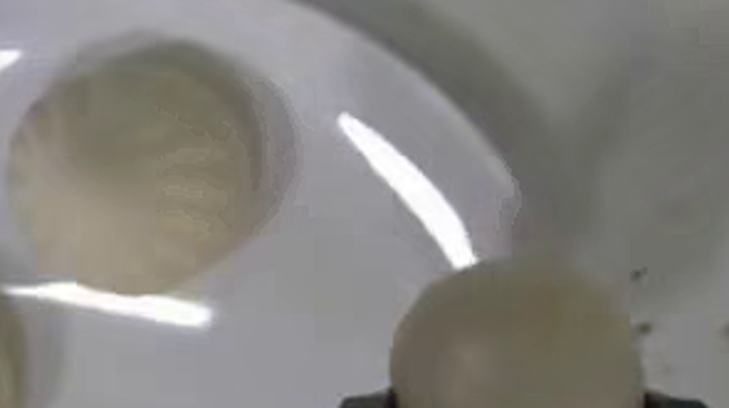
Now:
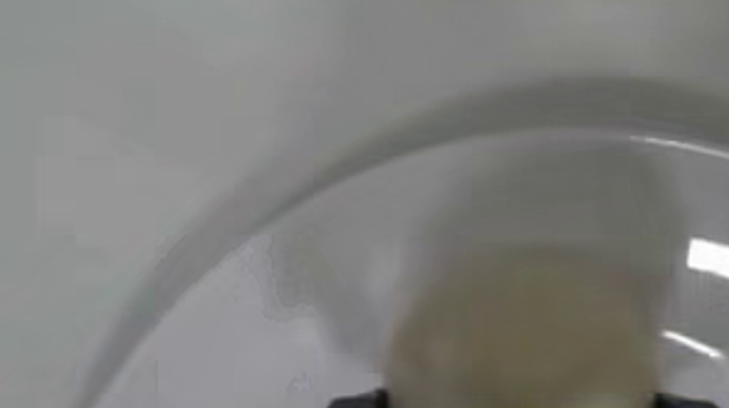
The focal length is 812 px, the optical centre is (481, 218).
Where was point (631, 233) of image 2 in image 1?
[257, 121]
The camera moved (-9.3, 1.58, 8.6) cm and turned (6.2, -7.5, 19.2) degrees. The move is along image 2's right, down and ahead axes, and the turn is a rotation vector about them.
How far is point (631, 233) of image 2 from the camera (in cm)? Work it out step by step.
Same point in image 1: (257, 121)
Lens distortion: small
Without the rotation = (257, 121) rotated by (-6.2, 7.5, -19.2) degrees = (362, 268)
Parallax in x = 362 - 631 = -269 px
Pixels from centre = 362 - 481 = -119 px
Depth = (focal length * move right - pixels from centre * move ahead) / parallax = (812 * (-9.3) - (-119) * 8.6) / (-269) = (-7551.6 - (-1023.4)) / (-269) = -6528.2 / (-269) = 24.3 cm
